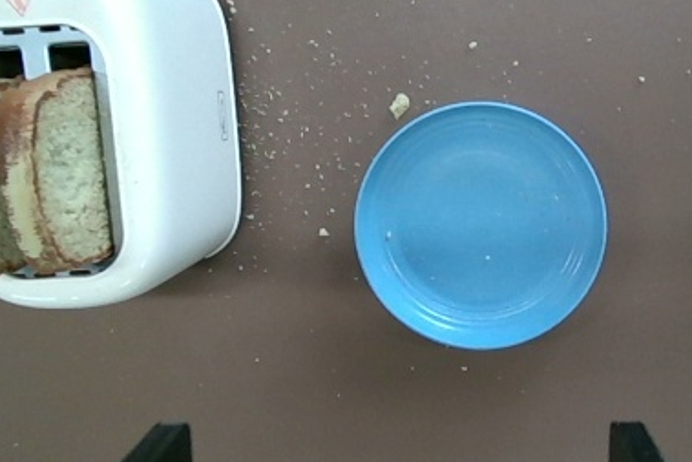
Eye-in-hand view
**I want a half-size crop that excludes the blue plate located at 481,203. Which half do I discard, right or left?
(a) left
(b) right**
(b) right

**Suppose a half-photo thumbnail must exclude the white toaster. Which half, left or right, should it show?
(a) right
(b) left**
(a) right

